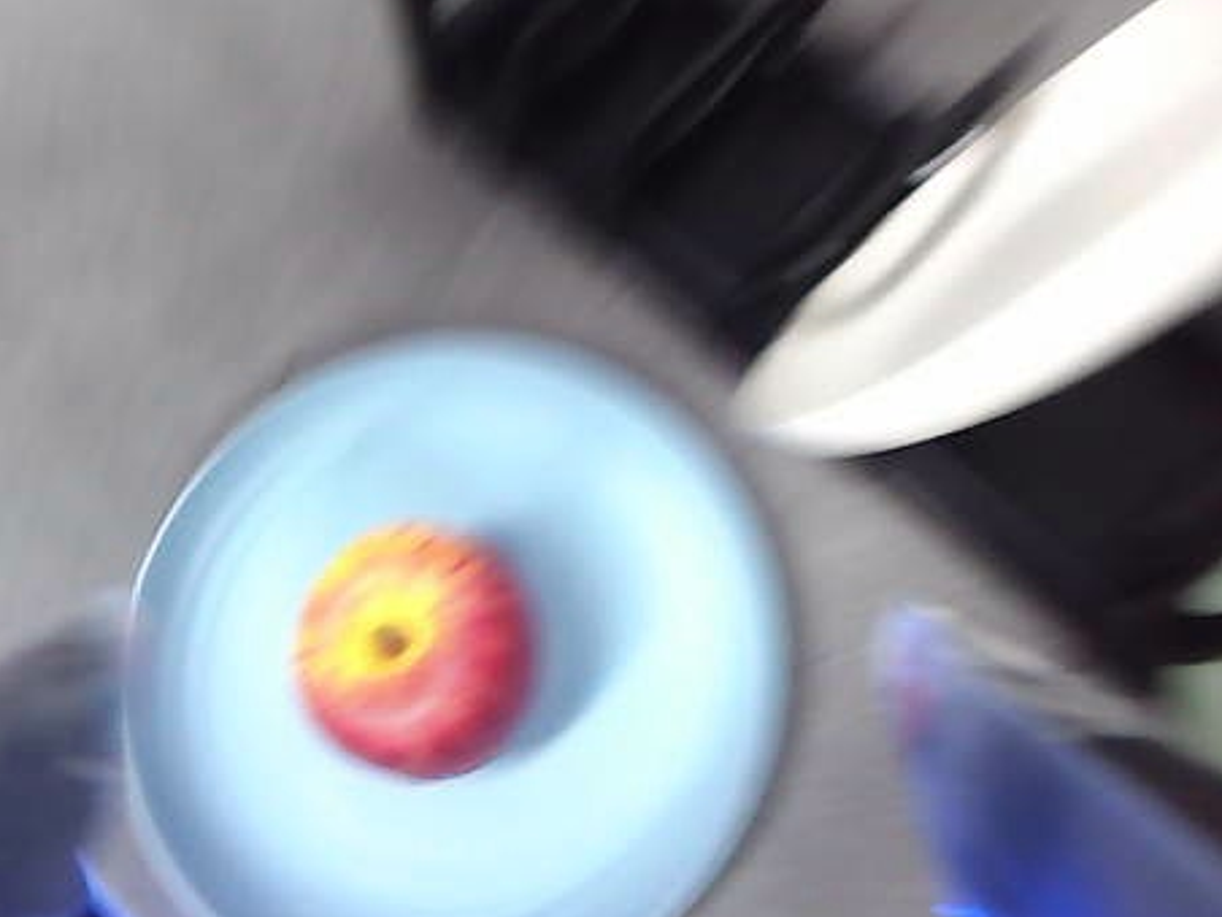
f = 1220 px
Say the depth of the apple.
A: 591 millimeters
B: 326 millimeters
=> B
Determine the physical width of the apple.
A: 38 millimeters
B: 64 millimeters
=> B
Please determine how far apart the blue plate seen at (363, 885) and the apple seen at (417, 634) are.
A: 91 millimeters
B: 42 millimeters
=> A
